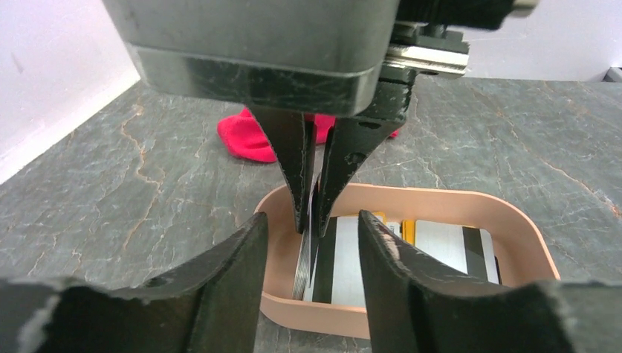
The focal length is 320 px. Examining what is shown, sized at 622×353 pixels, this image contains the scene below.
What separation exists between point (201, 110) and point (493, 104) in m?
0.380

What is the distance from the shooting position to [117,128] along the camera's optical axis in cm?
41.1

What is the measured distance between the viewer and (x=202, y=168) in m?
0.340

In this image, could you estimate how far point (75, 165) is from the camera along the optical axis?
35.8 centimetres

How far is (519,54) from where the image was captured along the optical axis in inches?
18.21

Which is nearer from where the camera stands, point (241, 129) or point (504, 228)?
point (504, 228)

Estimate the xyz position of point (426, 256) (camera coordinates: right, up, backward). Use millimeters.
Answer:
(33, -23, -92)

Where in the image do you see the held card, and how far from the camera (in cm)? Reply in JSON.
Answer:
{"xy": [314, 255], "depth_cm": 21.9}

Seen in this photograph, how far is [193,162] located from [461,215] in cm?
26.8

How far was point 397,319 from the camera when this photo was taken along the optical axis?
77 mm

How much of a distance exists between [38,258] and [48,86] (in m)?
0.252

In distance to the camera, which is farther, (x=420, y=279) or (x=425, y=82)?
(x=425, y=82)

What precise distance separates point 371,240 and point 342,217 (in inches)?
5.78

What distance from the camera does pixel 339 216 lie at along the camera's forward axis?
0.263 m

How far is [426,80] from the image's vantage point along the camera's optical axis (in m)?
0.460

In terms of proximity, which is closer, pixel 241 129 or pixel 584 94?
pixel 241 129

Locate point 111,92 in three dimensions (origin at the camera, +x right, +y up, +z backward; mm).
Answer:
(-302, 127, -489)

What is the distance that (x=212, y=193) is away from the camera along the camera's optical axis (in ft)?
1.022
